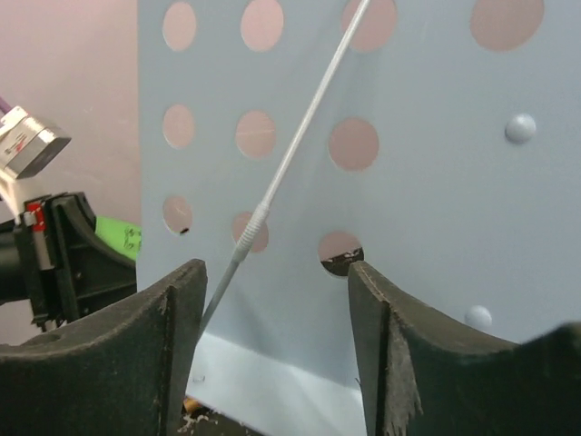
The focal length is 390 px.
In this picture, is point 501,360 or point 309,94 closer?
point 501,360

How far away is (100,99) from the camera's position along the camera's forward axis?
23.04 inches

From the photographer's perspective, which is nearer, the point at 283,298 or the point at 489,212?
the point at 489,212

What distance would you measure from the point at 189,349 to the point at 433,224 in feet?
0.30

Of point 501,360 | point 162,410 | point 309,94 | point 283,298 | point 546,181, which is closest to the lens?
point 501,360

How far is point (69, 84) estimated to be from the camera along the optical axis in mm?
559

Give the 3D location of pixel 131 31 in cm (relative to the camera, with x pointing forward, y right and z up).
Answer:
(55.7, -22.4, 26.3)

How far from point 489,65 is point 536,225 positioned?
52 mm

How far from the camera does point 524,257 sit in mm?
126

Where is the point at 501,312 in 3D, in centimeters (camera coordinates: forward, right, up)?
(13.1, 7.2, -3.2)

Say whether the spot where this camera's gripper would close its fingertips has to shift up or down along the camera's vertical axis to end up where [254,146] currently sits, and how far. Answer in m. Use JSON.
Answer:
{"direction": "up", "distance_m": 0.049}

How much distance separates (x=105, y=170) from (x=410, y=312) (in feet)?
2.12

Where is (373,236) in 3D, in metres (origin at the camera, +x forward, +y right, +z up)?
(0.149, 0.032, -0.007)

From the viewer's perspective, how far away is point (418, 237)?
141 mm

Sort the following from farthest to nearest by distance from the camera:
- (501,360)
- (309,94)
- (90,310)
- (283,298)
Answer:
(90,310) > (283,298) > (309,94) > (501,360)

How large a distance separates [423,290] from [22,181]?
0.28m

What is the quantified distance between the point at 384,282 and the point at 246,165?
8.3 centimetres

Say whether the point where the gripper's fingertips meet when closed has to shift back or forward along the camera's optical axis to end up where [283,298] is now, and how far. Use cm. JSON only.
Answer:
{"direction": "forward", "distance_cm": 2.2}

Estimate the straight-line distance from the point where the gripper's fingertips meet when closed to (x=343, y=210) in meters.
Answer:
0.03

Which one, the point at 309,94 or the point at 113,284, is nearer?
the point at 309,94

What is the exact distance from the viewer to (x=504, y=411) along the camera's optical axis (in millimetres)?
46

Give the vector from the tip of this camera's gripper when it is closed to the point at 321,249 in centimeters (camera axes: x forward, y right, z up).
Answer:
(1.1, 1.8, 0.6)

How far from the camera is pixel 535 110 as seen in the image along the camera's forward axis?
0.385 feet

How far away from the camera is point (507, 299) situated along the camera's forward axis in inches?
5.11

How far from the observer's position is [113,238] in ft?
1.08

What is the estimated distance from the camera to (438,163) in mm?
133
